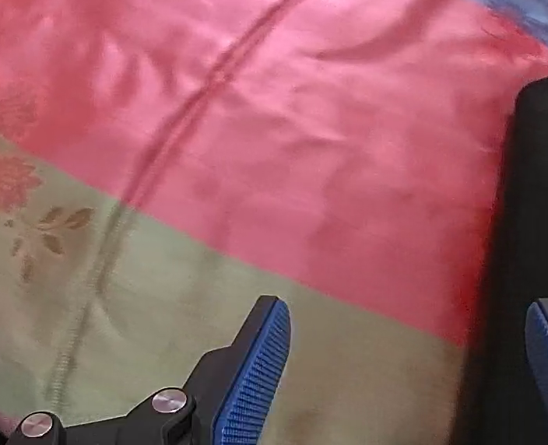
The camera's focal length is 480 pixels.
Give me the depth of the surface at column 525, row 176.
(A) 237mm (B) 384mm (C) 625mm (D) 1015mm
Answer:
(A)
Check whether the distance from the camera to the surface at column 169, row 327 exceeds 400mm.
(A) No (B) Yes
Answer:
(A)
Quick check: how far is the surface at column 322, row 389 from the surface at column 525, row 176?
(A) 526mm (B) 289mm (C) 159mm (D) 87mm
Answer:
(C)
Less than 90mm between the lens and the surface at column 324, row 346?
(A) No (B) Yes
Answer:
(A)
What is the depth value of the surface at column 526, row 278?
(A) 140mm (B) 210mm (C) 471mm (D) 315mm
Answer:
(B)
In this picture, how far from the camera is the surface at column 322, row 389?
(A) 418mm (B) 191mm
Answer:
(B)
